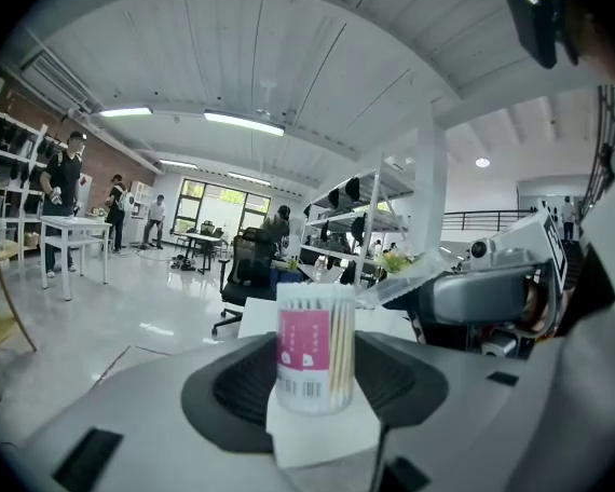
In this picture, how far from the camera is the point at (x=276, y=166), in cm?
About 391 cm.

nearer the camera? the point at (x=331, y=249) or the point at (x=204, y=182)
The point at (x=331, y=249).

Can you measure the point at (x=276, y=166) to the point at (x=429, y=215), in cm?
About 370 cm.

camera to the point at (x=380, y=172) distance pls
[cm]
About 130 cm.

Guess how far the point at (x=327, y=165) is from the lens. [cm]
About 341 cm.

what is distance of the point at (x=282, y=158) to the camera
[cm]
About 344 cm.

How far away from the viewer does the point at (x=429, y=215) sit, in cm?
About 123 cm.

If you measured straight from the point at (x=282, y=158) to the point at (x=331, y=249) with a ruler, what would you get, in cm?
About 258 cm.

